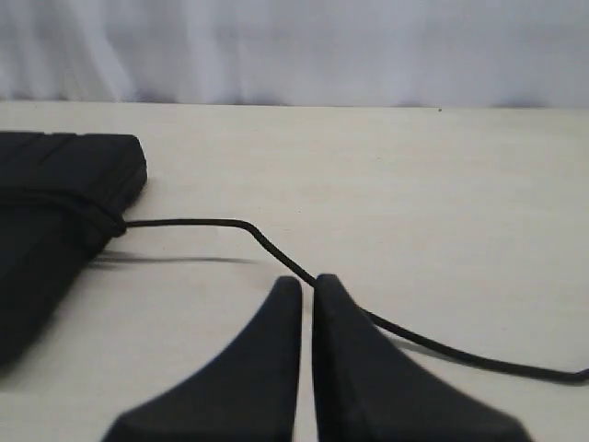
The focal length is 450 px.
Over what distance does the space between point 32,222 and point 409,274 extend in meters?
0.32

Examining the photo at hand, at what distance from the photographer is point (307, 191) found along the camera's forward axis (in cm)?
51.1

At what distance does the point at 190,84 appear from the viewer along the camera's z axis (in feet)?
2.35

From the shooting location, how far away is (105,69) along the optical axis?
0.71 meters

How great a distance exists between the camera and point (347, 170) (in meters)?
0.55

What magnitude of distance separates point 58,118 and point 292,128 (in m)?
0.36

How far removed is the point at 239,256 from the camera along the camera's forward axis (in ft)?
1.40

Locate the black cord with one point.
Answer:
(203, 222)

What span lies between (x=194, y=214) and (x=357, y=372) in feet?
1.41

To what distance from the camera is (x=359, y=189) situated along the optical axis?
0.51 m

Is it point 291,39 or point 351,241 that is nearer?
point 351,241

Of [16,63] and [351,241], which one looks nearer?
[351,241]

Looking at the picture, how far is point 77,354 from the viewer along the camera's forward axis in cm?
34.1

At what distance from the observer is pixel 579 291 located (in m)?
0.38

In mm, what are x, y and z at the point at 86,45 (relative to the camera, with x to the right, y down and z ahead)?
(-313, -238, 691)

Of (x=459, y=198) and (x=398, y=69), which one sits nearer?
(x=459, y=198)

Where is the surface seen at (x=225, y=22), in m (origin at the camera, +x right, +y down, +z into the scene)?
(-0.099, -0.261, 0.658)

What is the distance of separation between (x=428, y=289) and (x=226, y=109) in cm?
45.3
